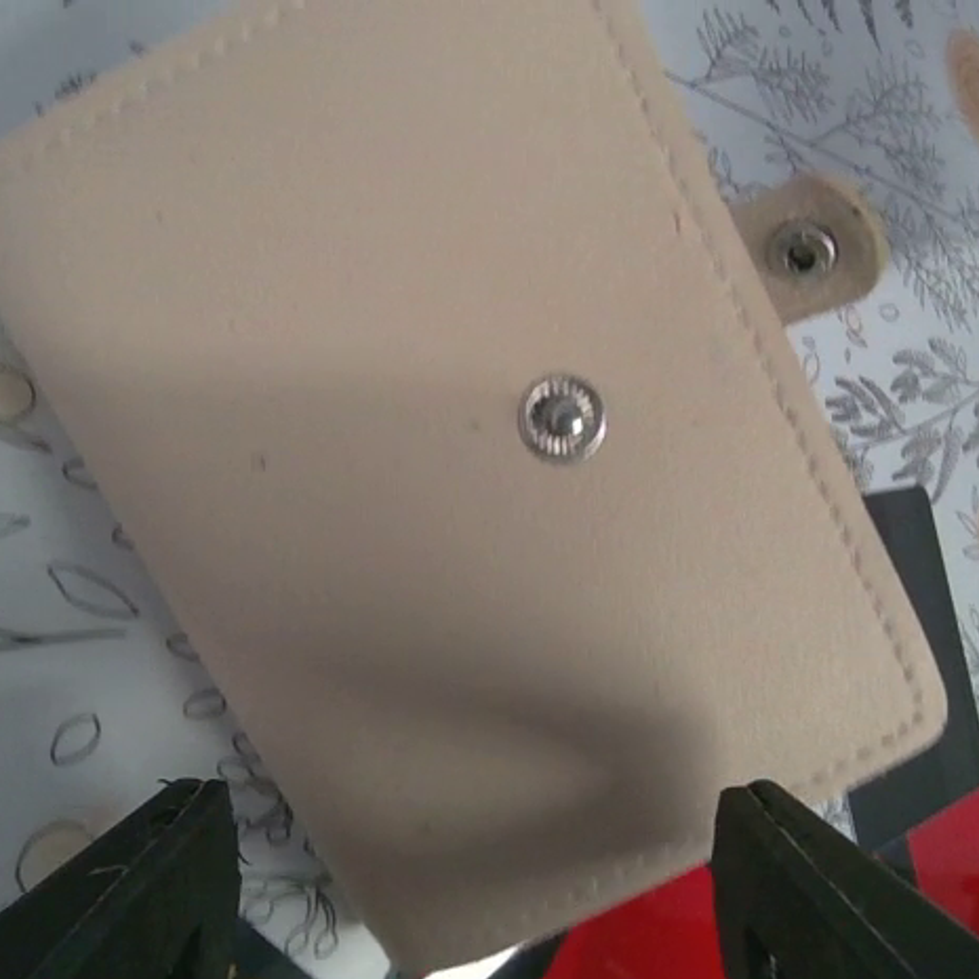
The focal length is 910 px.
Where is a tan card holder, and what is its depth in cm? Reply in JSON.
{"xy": [369, 274], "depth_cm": 9.5}
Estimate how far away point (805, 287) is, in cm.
14.3
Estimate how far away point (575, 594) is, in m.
0.098
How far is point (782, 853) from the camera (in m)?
0.075
